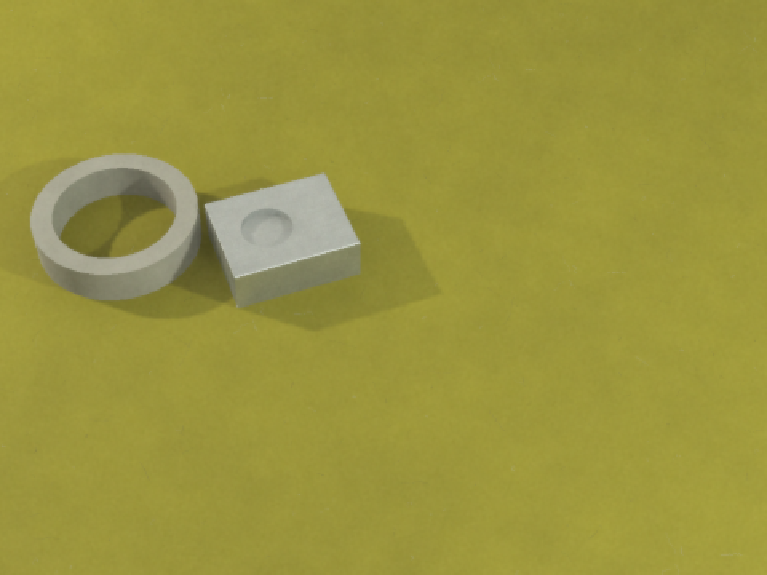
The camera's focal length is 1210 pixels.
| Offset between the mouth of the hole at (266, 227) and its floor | 0.5cm |
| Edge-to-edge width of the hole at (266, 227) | 3.2cm |
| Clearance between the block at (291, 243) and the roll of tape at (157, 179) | 0.4cm |
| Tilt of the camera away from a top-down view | 40 degrees |
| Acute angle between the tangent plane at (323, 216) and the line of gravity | 90 degrees |
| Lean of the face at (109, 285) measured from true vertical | 0 degrees |
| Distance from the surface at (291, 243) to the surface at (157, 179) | 10.6cm |
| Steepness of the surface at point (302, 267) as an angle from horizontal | 89 degrees |
